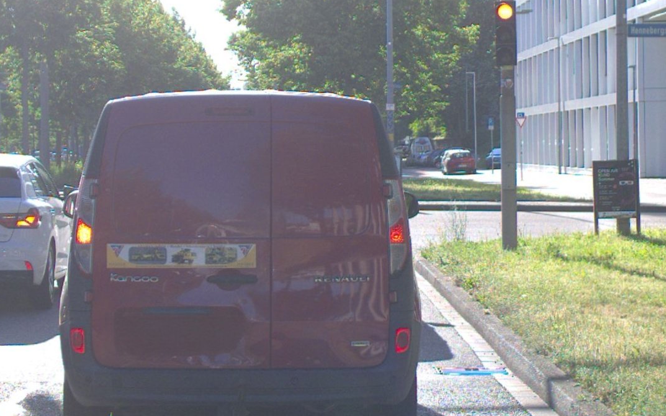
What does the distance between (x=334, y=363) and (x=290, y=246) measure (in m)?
0.58

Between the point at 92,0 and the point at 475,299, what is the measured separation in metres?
52.6

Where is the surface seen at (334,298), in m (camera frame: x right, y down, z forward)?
(0.01, 0.42, 9.99)

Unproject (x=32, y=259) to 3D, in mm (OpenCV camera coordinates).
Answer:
(-2675, 451, 18937)

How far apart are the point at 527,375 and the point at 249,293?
16.6 ft

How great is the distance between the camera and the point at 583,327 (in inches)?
614

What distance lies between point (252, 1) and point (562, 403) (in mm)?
60458

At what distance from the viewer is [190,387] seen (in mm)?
9866

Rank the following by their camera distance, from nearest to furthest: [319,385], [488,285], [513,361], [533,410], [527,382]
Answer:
1. [319,385]
2. [533,410]
3. [527,382]
4. [513,361]
5. [488,285]

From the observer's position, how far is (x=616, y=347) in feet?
47.0

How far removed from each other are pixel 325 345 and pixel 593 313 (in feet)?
23.8

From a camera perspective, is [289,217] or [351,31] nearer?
[289,217]

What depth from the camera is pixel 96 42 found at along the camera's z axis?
7172 cm

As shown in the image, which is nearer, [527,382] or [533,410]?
[533,410]

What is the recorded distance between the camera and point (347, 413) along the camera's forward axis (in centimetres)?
1018

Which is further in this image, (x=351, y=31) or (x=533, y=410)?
(x=351, y=31)

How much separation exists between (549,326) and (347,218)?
21.1 ft

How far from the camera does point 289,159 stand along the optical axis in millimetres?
9991

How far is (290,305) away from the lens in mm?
9968

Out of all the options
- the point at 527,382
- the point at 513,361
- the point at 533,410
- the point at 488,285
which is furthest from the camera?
the point at 488,285

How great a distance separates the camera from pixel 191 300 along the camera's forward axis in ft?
32.6

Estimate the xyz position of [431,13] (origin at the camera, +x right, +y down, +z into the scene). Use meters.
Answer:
(3.26, -6.40, 70.43)

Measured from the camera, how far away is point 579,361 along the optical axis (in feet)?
44.6
